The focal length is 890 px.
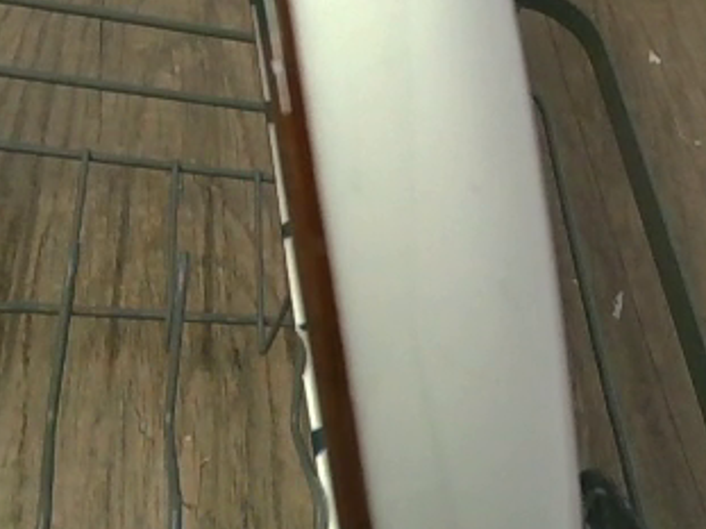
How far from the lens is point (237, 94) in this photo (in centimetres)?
38.7

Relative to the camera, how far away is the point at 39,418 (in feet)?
0.96

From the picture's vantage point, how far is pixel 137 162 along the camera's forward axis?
348 millimetres

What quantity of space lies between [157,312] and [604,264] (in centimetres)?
19.4

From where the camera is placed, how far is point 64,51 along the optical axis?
0.38m

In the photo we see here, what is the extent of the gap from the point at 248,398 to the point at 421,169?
10.56 inches

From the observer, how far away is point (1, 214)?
32.8cm

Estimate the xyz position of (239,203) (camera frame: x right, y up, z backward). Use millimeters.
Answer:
(-43, 24, -357)

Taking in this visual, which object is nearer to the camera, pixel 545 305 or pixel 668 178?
pixel 545 305

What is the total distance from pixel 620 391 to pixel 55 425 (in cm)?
20.8

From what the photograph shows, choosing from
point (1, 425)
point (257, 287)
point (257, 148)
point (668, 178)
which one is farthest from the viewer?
point (668, 178)

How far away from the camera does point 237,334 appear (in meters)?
0.33

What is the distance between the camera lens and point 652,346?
0.37 m

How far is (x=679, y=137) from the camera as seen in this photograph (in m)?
0.46

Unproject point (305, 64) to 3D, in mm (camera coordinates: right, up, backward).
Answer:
(-3, 12, -54)

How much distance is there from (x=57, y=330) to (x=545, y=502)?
27.4cm

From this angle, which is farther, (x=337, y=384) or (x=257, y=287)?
(x=257, y=287)

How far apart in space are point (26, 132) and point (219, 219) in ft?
0.25

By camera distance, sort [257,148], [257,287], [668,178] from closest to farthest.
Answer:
1. [257,287]
2. [257,148]
3. [668,178]

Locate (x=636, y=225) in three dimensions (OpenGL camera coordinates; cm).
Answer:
(13.5, 1.8, -41.0)

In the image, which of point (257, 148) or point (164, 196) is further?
point (257, 148)

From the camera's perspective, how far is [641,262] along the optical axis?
0.40 meters

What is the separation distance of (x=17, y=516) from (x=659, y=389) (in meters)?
0.24
